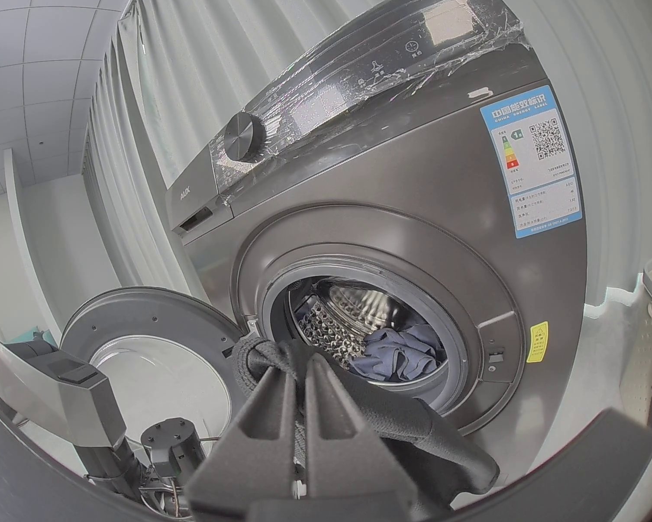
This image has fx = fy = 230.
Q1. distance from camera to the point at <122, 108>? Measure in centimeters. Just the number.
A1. 107.7

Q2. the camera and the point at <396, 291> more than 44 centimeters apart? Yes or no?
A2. no

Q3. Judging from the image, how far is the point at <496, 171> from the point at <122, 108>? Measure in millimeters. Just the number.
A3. 2254

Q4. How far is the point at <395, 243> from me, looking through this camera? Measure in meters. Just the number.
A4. 0.224

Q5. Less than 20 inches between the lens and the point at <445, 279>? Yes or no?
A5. yes

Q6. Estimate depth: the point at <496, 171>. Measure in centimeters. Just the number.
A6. 14.8

